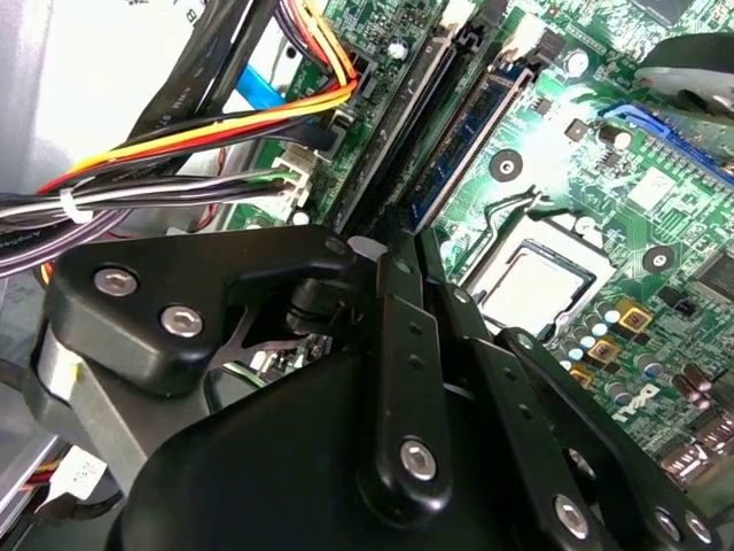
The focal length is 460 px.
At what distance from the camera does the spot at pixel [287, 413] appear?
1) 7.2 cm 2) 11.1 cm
1)
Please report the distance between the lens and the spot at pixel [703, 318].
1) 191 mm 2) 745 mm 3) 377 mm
1)
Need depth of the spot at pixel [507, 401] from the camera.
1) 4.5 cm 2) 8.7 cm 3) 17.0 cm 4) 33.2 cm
2)
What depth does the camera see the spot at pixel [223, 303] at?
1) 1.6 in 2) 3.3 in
2)
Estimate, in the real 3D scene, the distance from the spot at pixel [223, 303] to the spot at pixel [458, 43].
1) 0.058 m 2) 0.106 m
2)
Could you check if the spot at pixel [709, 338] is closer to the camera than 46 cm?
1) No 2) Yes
2)
